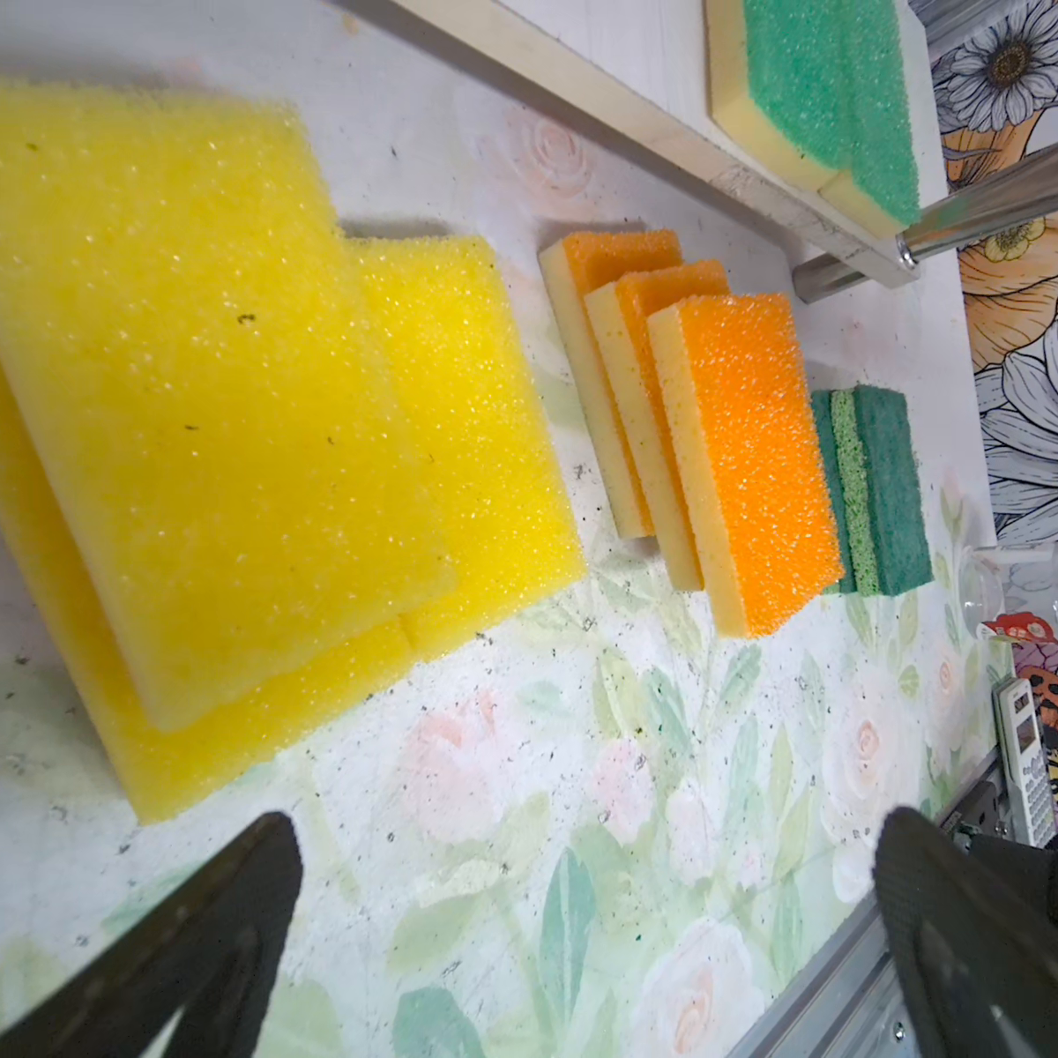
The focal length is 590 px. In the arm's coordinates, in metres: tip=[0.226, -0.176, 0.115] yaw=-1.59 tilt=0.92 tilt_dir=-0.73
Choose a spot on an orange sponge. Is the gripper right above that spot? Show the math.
Orange sponge: pixel (727, 354)
Where the gripper would land: (346, 753)
Gap right in the image: about 0.104 m
Gap up in the image: about 0.123 m
Image right, in the arm's axes = (cos(yaw), sin(yaw)) = (cos(-1.59), sin(-1.59)) = (-0.019, -1.000)
Image up, in the arm's axes = (-sin(yaw), cos(yaw)) = (1.000, -0.019)
Move = gap right * image right + gap up * image up = 0.104 * (-0.019, -1.000) + 0.123 * (1.000, -0.019) = (0.121, -0.106) m
Goal = tip + move = (0.226, -0.176) + (0.121, -0.106) = (0.347, -0.282) m
Length of the move = sqrt(0.121^2 + (-0.106)^2) = 0.161 m
Lined up (within 0.02 m)? 0.161 >= 0.02, so no
